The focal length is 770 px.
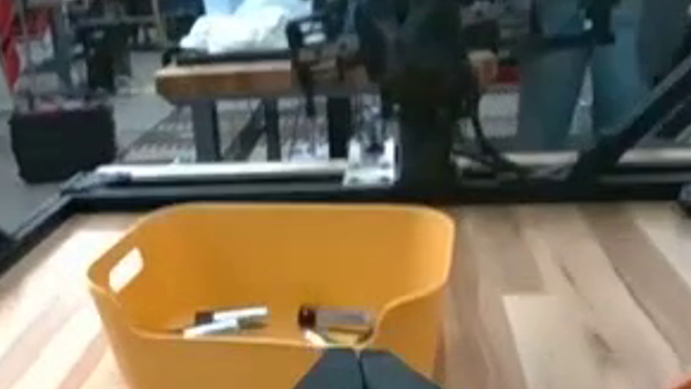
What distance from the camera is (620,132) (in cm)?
72.5

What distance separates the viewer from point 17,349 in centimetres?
50.5

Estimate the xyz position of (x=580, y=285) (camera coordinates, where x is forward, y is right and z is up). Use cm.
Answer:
(56.6, 16.9, -6.6)

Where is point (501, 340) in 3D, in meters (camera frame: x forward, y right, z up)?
(0.495, 0.099, -0.094)

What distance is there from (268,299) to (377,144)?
398mm

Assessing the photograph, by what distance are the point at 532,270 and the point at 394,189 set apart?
0.201m

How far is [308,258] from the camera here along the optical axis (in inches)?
20.67

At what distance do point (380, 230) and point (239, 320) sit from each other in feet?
0.367

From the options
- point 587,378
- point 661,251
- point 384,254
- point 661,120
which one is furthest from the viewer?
point 661,120

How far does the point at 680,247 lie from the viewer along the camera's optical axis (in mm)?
626

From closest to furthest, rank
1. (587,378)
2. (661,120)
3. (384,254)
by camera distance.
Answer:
1. (587,378)
2. (384,254)
3. (661,120)

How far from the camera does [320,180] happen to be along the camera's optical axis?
0.821m

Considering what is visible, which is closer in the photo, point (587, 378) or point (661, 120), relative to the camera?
point (587, 378)

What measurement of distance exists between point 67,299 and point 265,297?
16.4 cm

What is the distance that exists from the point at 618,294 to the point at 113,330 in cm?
34.7

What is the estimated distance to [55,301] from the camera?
1.887 ft

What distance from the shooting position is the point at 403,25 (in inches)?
22.76

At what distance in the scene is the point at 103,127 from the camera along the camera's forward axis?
11.512 feet

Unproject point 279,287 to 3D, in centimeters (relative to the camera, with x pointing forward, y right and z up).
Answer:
(53.2, -4.6, -6.5)

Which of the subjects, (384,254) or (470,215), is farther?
(470,215)

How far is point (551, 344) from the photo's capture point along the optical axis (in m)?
0.486

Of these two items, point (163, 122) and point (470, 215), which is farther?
point (163, 122)

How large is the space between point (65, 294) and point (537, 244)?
383mm
